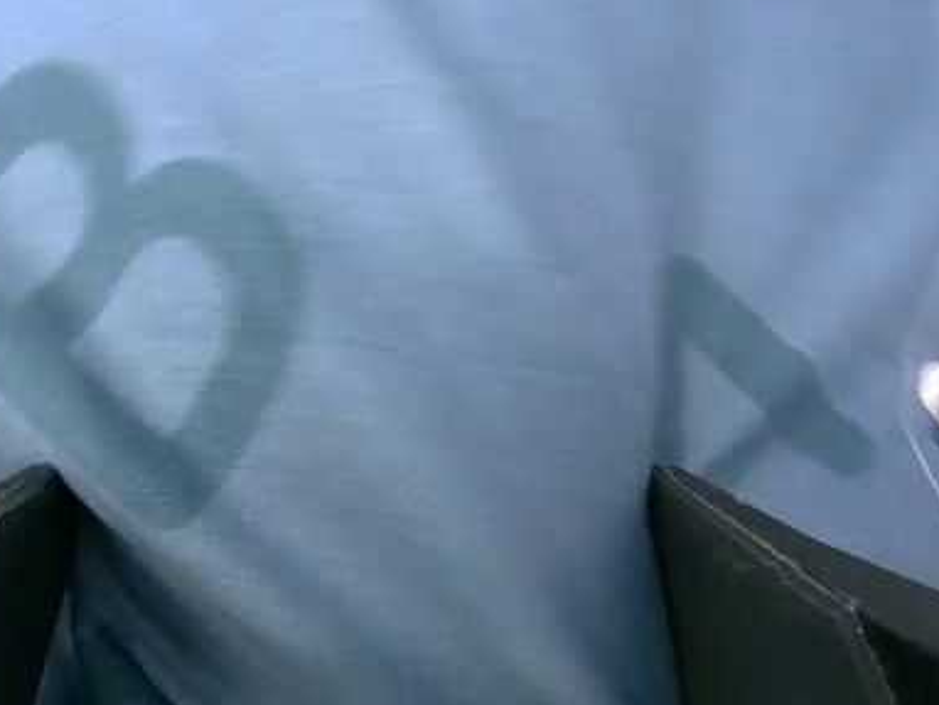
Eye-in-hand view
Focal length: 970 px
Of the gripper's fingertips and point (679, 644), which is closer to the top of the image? the gripper's fingertips
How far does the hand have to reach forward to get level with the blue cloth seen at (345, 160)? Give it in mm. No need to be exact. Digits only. 30
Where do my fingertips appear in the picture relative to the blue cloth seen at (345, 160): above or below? below
